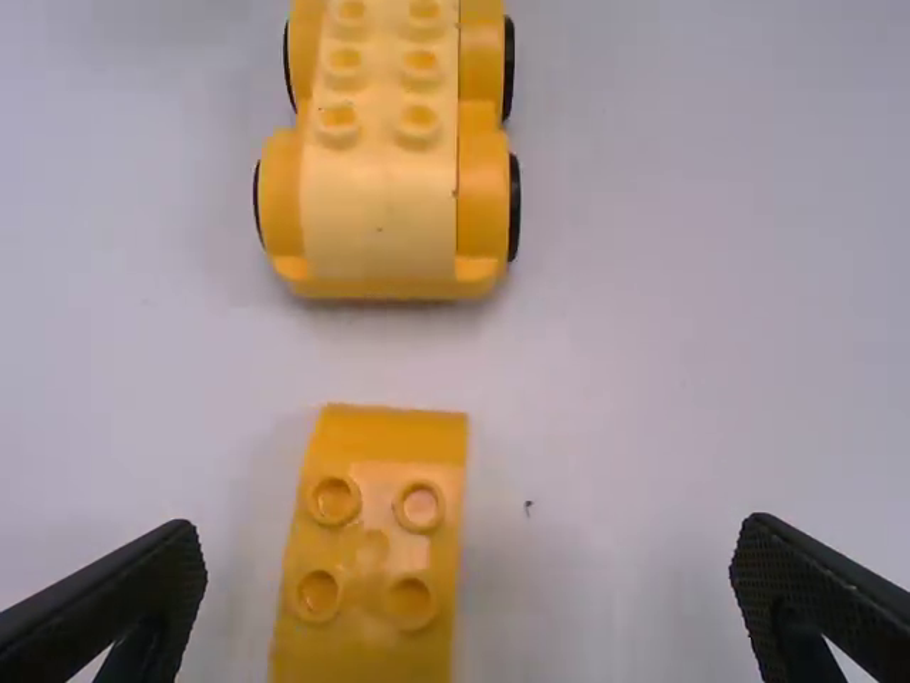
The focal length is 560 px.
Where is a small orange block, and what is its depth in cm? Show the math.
Location: (371, 555)
Edges: (288, 541), (459, 554)
Size in the image = sqrt((459 - 288)**2 + (554 - 541)**2) = 171 px
Actual size ~ 3.1 cm
Distance = focal length * actual size / size in the image = 560 * 3.1 / 171 = 10.2 cm
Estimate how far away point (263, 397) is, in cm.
13.3
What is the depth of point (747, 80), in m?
0.177
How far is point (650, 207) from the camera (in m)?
0.157
